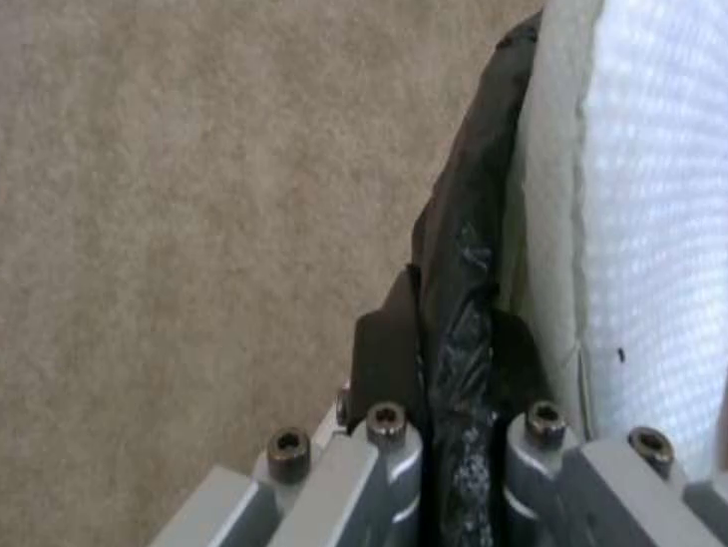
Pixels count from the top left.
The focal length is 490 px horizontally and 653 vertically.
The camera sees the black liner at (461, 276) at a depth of 10.3 cm.
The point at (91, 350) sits 37.2 cm from the camera.
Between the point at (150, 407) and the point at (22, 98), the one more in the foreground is the point at (150, 407).
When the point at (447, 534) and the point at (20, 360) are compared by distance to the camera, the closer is the point at (447, 534).
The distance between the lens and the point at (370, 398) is 9.4 cm.
